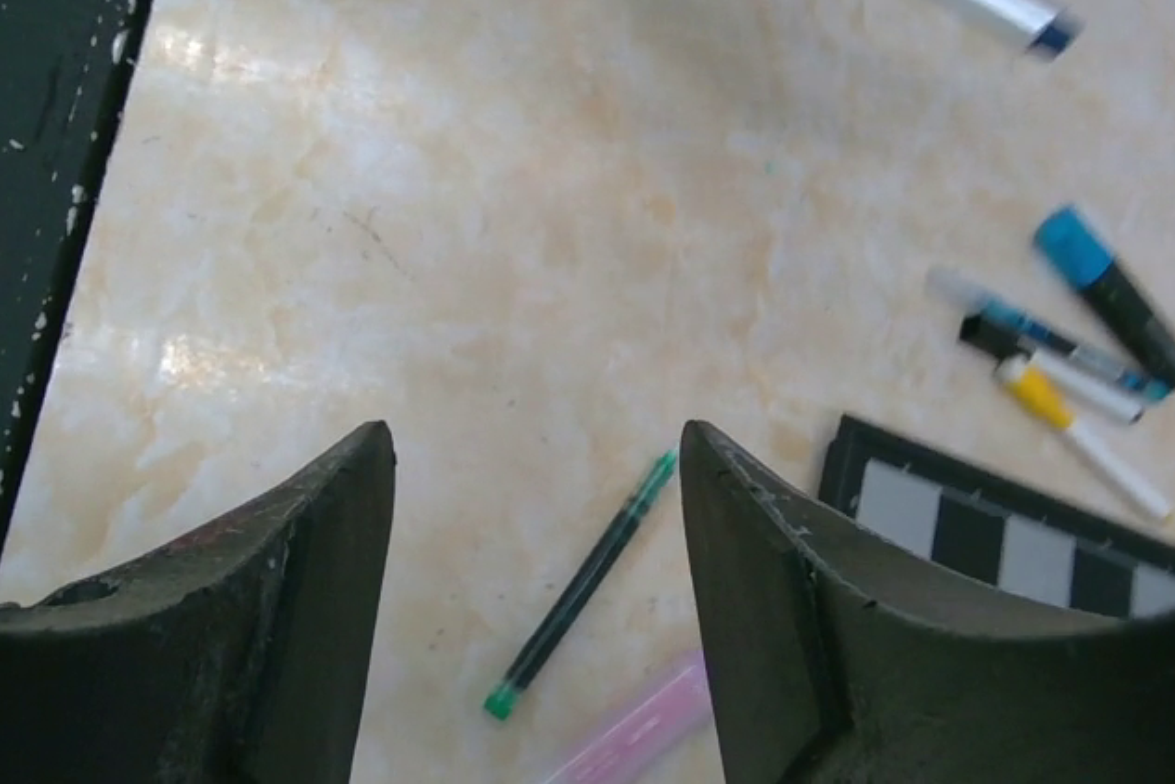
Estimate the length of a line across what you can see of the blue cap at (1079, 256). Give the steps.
Physical size ~ 3.7 cm
Opposite edges: (1048, 217), (1096, 278)
Apparent size = sqrt((1096 - 1048)**2 + (278 - 217)**2) = 78 px
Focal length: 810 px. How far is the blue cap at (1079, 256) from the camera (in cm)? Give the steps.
Depth = focal length * physical size / apparent size = 810 * 3.7 / 78 = 38.4 cm
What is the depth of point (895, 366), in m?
0.359
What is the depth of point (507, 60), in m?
0.334
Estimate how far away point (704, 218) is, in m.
0.346
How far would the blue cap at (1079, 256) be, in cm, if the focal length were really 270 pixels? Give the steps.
Depth = focal length * physical size / apparent size = 270 * 3.7 / 78 = 12.8 cm
